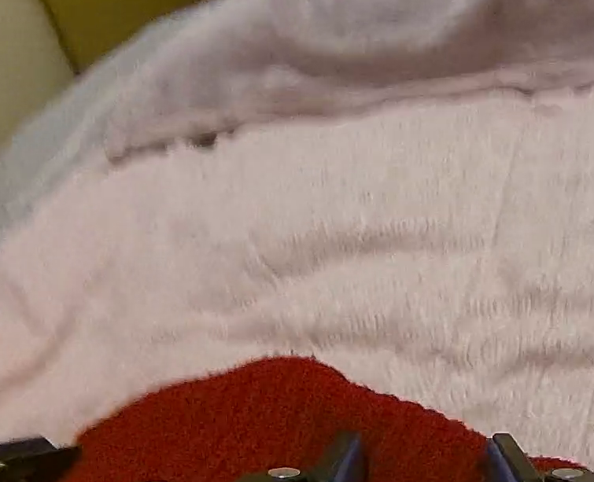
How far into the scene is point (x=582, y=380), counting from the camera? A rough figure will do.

About 19 centimetres from the camera.

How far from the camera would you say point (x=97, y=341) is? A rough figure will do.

Maybe 34 centimetres.

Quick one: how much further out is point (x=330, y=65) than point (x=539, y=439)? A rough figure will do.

By about 28 centimetres.

